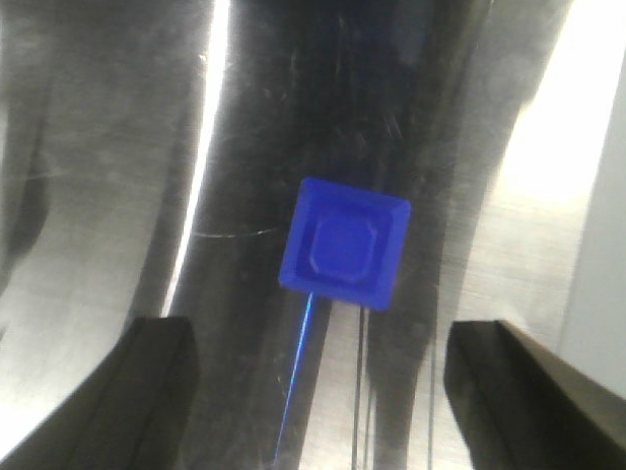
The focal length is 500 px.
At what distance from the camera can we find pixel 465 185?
26.0cm

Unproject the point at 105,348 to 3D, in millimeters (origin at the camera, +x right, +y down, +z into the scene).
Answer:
(-110, 60, 271)

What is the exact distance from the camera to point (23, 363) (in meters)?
0.27

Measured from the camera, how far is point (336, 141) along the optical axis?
263 millimetres

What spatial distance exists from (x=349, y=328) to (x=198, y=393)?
0.287ft

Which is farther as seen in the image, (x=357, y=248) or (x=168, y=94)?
(x=168, y=94)

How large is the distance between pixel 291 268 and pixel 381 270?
0.04 metres

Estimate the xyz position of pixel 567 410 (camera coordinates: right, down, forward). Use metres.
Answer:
(0.040, 0.028, 0.081)

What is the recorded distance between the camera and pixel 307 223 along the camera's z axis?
0.639 ft

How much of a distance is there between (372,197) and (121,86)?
0.518ft

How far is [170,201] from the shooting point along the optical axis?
268 mm

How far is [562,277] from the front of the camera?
260 millimetres

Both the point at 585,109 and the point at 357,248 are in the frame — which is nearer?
the point at 357,248

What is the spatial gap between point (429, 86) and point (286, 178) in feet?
0.29

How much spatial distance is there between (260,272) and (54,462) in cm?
19.4

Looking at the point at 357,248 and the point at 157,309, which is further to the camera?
the point at 157,309

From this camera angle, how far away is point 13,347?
272 mm

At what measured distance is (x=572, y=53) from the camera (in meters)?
0.26

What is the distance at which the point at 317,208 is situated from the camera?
19.4 centimetres

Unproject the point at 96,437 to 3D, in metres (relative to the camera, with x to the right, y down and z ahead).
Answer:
(-0.033, 0.031, 0.078)

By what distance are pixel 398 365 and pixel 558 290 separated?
9.1 centimetres
